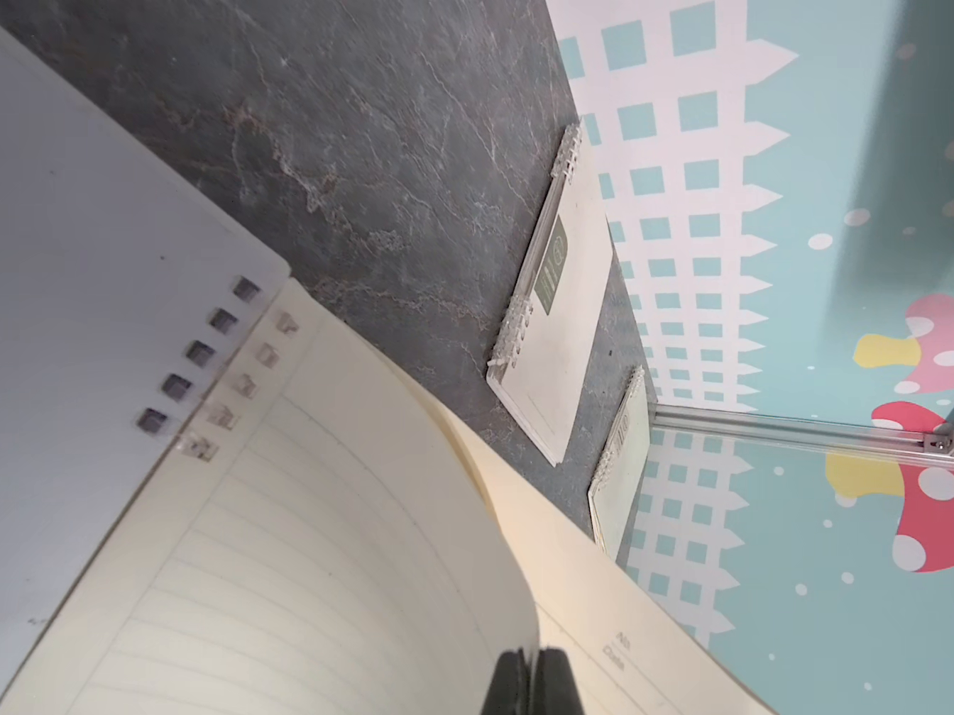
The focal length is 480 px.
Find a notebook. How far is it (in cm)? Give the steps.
Pixel: (540, 356)
Endpoints: (522, 428), (589, 152)
Size in pixels = sqrt((589 - 522)**2 + (428 - 152)**2) = 284 px
Actual size ~ 21.3 cm
Depth = focal length * actual size / size in pixels = 480 * 21.3 / 284 = 36.0 cm
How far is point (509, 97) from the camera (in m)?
0.288
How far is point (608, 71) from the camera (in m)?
0.382
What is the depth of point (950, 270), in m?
0.456
